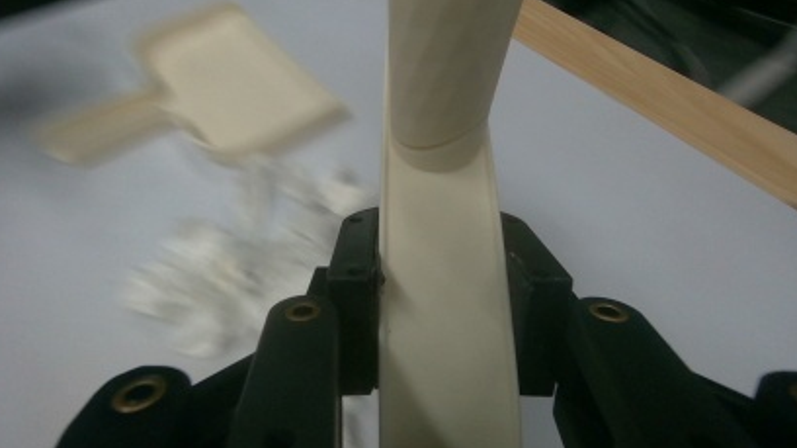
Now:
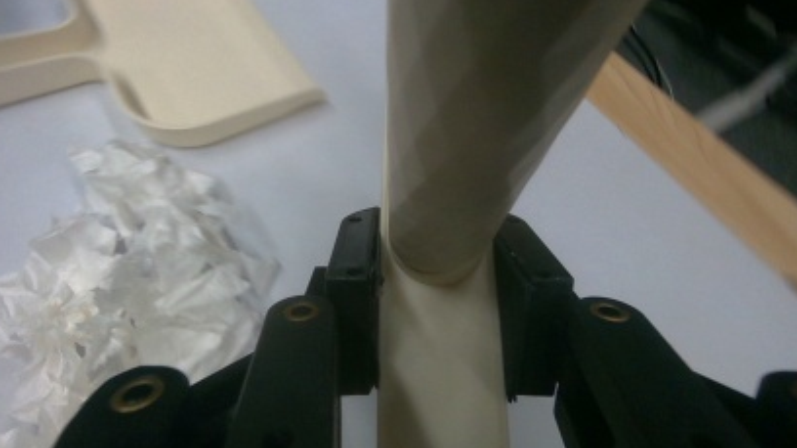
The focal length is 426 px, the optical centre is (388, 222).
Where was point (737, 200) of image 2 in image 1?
[734, 142]
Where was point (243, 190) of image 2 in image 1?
[288, 189]
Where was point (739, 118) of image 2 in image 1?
[775, 82]
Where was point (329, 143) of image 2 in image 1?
[352, 144]
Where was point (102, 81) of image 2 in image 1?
[173, 123]
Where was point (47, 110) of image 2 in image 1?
[136, 151]
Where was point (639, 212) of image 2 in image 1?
[632, 162]
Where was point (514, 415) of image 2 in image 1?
hidden
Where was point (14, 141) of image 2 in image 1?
[116, 177]
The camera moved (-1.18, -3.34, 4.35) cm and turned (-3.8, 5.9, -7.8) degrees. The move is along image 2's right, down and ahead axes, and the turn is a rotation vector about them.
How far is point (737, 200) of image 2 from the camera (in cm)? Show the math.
Same point in image 1: (734, 142)
Lens distortion: small
With the camera's turn undone = (734, 142) rotated by (3.8, -5.9, 7.8) degrees = (679, 162)
Shift in x = 679 − 737 = -58 px
Pixels from centre = 679 − 388 = 291 px
Depth = (focal length × move right − pixels from centre × move ahead) ÷ shift = (426 × (-1.18) − 291 × 4.35) ÷ (-58) = (-502.68 − 1265.85) ÷ (-58) = -1768.53 ÷ (-58) = 30.5 cm
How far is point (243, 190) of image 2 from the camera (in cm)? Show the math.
Same point in image 1: (288, 189)
Lens distortion: small
With the camera's turn undone = (288, 189) rotated by (3.8, -5.9, 7.8) degrees = (247, 142)
Shift in y = 142 − 190 = -48 px
Pixels from centre = 142 − 222 = -80 px
Depth = (focal length × move down − pixels from centre × move ahead) ÷ shift = (426 × (-3.34) − (-80) × 4.35) ÷ (-48) = (-1422.84 − (-348)) ÷ (-48) = -1074.84 ÷ (-48) = 22.4 cm
